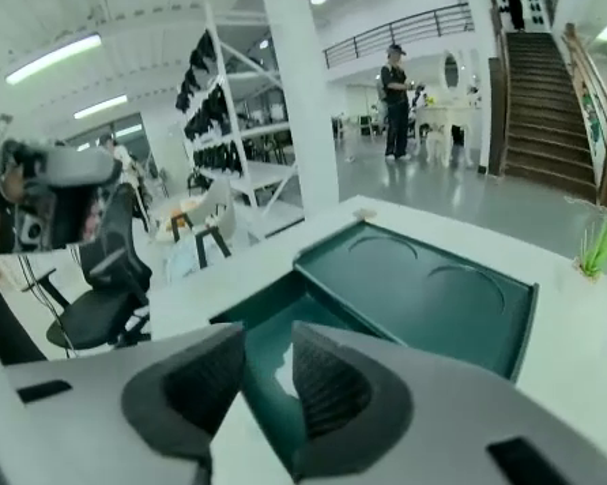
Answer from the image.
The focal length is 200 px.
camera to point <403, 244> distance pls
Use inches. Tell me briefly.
From where the picture was taken, point <403, 244> is about 10.1 inches away.
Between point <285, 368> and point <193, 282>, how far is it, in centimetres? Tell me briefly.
A straight line from point <193, 282> to point <285, 368> would be 24.8 centimetres long.
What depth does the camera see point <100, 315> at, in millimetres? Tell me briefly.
From where the picture was taken, point <100, 315> is about 656 millimetres away.
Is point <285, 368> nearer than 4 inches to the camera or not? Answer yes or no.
No.
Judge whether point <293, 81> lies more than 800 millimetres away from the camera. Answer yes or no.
Yes.
